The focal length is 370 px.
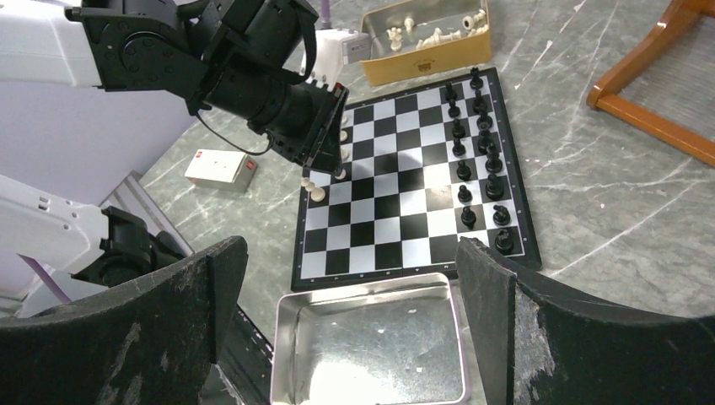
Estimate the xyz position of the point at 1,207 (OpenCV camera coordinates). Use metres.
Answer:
(-0.325, 0.006, 0.324)

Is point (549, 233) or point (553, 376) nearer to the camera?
point (553, 376)

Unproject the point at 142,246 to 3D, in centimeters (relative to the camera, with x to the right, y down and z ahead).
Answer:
(-26.8, 5.5, 43.8)

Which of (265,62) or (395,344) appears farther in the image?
(395,344)

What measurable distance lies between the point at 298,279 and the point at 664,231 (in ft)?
1.281

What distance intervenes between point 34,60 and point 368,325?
1.196 ft

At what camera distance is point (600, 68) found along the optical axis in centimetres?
45.3

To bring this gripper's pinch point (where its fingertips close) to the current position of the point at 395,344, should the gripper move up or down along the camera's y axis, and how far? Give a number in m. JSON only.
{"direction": "down", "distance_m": 0.134}

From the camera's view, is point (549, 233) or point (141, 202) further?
point (141, 202)

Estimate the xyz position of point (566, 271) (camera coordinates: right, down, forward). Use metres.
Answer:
(0.202, 0.070, 0.363)

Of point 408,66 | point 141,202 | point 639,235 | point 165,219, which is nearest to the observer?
point 639,235

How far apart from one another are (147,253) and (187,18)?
0.953 ft

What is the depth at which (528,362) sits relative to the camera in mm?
83

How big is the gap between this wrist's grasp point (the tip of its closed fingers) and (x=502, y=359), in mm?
70

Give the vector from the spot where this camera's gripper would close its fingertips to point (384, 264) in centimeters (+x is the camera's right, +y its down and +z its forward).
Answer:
(3.0, 5.4, 26.9)

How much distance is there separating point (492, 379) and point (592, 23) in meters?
0.552

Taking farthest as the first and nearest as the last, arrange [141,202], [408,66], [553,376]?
[141,202] > [408,66] > [553,376]

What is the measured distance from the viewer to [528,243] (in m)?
0.373

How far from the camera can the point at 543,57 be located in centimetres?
49.1

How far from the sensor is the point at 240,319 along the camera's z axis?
470 mm

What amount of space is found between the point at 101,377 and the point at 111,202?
2.465 ft

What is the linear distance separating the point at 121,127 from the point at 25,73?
45.7 centimetres

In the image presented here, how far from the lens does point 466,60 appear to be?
0.519 m

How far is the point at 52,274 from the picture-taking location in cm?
62.9

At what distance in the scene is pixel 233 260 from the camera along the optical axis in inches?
5.37

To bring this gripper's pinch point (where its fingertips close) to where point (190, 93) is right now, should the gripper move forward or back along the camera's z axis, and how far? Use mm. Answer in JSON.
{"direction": "forward", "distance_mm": 148}

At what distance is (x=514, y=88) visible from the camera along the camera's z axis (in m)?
0.486
